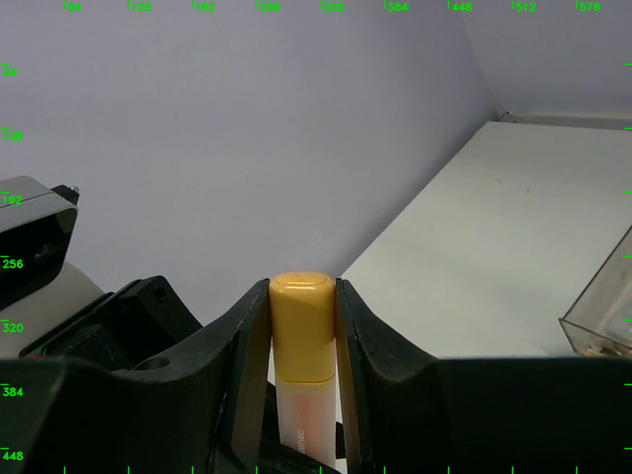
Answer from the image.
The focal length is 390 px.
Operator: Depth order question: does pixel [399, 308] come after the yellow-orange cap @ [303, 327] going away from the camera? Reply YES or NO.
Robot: YES.
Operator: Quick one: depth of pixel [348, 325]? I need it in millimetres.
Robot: 99 mm.
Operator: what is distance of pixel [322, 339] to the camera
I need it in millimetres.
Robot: 137 mm.
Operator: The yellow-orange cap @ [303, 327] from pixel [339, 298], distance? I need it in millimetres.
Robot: 20 mm.
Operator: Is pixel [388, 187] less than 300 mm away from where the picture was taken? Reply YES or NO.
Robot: NO.
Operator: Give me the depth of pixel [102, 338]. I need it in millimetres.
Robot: 139 mm.
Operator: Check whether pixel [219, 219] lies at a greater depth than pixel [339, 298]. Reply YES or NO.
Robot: YES.
